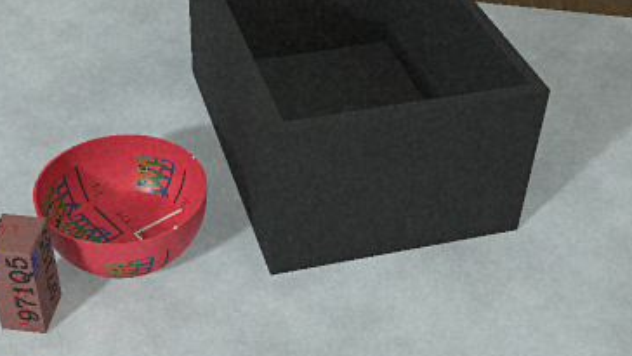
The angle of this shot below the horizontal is 39°.
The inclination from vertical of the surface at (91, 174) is 20°.
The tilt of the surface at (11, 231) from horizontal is 0°.
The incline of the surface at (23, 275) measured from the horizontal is 90°.
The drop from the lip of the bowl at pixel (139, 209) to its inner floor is 32 mm.
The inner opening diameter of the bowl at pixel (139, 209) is 87 mm.
